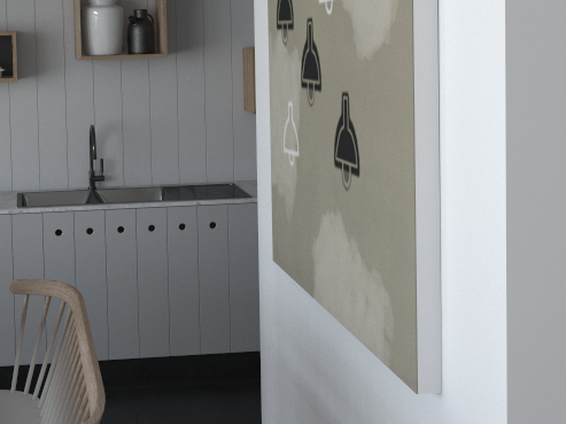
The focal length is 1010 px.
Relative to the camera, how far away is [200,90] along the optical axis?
5.53 metres

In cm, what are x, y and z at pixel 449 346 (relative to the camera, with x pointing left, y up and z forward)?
(-35, -28, 234)

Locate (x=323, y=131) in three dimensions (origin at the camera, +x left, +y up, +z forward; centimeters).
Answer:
(-11, 23, 293)

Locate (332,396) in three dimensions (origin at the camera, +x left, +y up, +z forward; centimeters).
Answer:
(-14, -55, 323)

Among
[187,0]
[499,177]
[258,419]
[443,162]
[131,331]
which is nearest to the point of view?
[499,177]

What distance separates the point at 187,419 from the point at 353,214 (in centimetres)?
225

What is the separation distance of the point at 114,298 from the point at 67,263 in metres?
0.29

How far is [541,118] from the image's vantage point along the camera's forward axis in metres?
2.01

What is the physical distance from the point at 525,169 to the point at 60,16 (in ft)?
12.3

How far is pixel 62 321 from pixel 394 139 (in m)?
3.00

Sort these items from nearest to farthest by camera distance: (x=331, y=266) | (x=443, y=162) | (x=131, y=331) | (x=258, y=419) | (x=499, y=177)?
1. (x=499, y=177)
2. (x=443, y=162)
3. (x=331, y=266)
4. (x=258, y=419)
5. (x=131, y=331)

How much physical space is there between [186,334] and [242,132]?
1.18 m

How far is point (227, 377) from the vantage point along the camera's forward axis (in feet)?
17.2

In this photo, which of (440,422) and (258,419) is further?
(258,419)

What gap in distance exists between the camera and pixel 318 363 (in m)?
3.36

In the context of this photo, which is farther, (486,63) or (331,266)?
(331,266)

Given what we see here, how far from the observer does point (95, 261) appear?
498 cm

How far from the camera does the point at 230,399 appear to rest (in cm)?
494

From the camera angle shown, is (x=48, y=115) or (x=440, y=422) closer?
(x=440, y=422)

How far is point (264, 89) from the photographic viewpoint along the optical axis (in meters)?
3.83

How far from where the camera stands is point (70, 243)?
493 cm

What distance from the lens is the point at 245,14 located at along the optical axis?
217 inches

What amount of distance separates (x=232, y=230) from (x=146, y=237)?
1.42 ft
